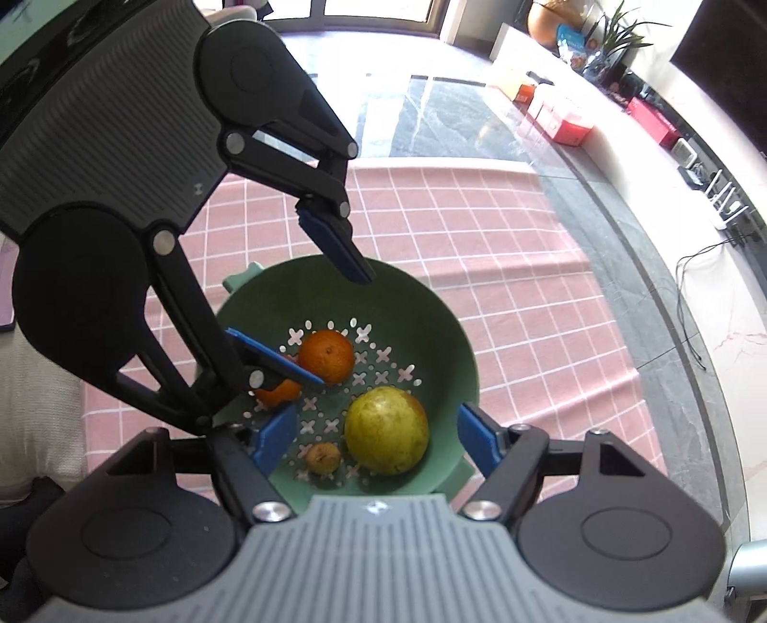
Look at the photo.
**Question:** If a lid made to fit the yellow-green pear at pixel (386, 430) were put over the small brown fruit at pixel (323, 458), would it be too small?
A) yes B) no
**Answer:** B

**Question:** Suppose a gap were cut just big enough for the yellow-green pear at pixel (386, 430) to drop through. Could the small brown fruit at pixel (323, 458) be dropped through it?
A) no B) yes
**Answer:** B

